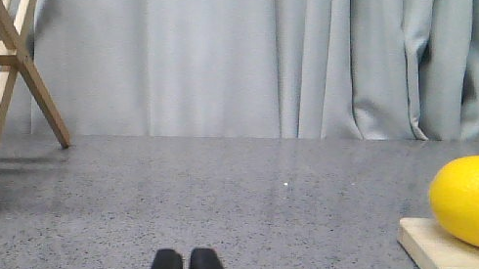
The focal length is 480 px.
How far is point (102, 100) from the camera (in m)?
0.716
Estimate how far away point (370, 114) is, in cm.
70.3
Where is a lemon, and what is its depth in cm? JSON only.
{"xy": [464, 187], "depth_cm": 32.9}
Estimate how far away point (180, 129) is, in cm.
72.7
